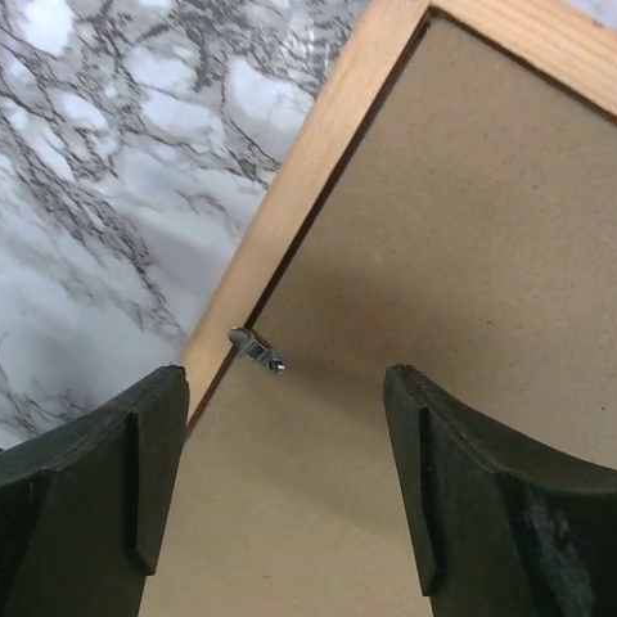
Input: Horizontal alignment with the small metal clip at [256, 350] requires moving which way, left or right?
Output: left
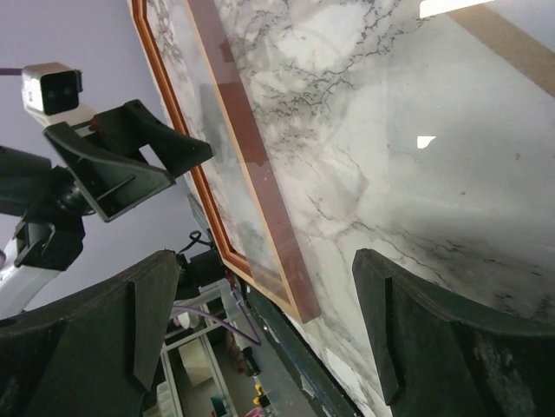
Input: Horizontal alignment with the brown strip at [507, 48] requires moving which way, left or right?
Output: right
